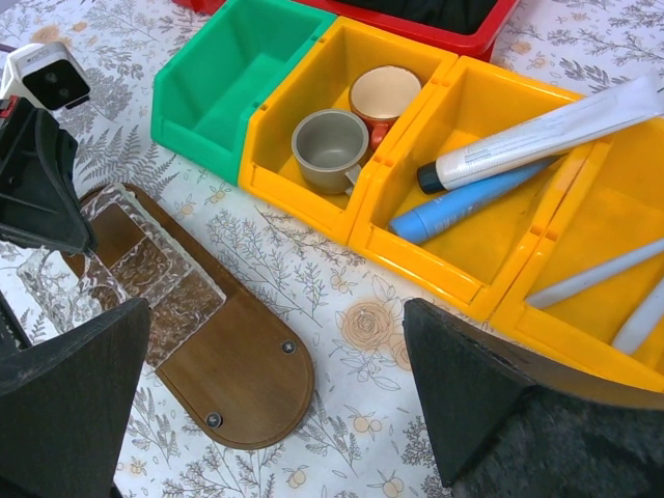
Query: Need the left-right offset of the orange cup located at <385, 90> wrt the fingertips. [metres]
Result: Right: 0.095 metres
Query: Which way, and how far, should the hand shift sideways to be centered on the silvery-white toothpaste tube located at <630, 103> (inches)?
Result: Right: 9.2 inches
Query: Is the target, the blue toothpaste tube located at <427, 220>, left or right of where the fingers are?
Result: Right
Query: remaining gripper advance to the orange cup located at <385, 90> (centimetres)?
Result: 28.2 centimetres
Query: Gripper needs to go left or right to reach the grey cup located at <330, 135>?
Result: Right
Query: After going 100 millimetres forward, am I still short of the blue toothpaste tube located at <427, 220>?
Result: Yes
